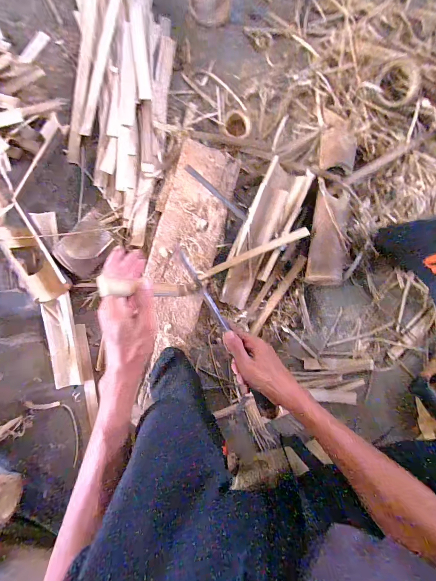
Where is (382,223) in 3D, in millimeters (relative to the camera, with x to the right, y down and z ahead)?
(354, -145, 617)

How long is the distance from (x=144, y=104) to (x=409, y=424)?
2.740ft

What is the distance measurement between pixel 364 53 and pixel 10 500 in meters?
1.03

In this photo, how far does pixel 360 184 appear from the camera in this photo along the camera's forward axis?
1.960 ft

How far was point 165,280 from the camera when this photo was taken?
21.40 inches

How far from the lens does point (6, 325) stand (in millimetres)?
551

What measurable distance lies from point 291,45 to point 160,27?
0.894 feet

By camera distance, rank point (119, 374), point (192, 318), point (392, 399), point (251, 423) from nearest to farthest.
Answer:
point (119, 374) < point (251, 423) < point (192, 318) < point (392, 399)

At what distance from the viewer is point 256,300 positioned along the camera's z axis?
22.77 inches

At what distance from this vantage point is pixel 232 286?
567 millimetres

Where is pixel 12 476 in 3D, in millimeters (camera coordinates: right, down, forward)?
(-338, 307, 471)

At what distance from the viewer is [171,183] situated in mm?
569

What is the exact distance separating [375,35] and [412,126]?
0.19 meters

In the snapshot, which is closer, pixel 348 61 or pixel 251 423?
pixel 251 423

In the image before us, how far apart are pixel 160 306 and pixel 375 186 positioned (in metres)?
0.52

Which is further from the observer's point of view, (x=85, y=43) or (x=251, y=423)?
(x=85, y=43)

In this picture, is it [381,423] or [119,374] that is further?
[381,423]

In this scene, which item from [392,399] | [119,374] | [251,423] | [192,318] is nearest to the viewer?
[119,374]

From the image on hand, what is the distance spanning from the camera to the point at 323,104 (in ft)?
1.98

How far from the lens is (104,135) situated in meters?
0.55

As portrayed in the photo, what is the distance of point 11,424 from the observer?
1.742 ft

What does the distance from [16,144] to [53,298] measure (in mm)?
297

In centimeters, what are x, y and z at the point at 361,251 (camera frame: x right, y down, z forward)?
(30.2, -8.2, 60.2)
